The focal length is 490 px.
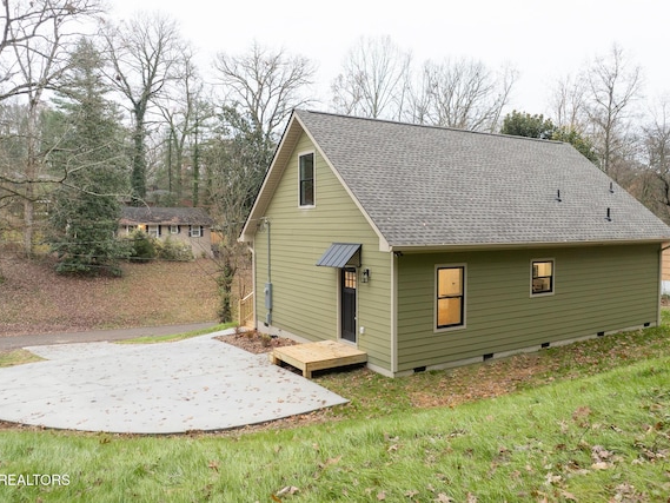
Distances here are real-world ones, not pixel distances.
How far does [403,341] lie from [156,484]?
599 cm

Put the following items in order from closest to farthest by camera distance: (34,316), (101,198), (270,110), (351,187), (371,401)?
(371,401)
(351,187)
(34,316)
(101,198)
(270,110)

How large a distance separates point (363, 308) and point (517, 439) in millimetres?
5826

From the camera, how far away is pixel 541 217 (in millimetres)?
11944

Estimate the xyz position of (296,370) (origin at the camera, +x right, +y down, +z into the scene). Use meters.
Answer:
(-0.83, 2.54, 10.39)

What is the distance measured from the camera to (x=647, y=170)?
2935 centimetres

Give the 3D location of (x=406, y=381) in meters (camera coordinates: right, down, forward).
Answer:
(1.39, 2.51, 9.41)

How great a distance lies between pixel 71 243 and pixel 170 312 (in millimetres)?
7024

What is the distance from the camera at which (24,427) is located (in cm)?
742

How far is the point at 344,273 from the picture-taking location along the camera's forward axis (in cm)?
1133

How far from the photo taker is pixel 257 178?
30.5 metres

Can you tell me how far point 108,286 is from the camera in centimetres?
2698

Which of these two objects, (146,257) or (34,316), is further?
(146,257)

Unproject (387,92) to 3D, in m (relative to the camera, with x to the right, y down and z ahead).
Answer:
(3.92, -11.74, 35.86)

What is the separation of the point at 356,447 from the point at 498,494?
1.85 metres

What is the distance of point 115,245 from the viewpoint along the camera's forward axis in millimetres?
27875

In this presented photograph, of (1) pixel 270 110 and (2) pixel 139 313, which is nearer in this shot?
(2) pixel 139 313

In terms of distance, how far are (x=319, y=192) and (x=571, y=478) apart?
899cm

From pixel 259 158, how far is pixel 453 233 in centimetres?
2316

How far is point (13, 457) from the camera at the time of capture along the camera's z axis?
17.4 feet

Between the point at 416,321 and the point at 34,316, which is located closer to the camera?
the point at 416,321

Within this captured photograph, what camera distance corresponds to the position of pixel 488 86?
34537 mm

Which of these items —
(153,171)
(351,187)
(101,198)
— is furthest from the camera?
(153,171)
